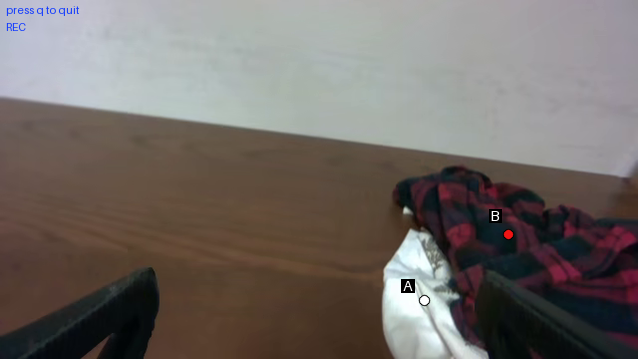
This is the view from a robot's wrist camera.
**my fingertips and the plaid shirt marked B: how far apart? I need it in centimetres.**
around 26.5 centimetres

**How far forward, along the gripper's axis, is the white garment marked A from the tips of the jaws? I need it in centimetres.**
around 14.0 centimetres

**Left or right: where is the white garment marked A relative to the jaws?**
right

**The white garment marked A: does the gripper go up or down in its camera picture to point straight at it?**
down

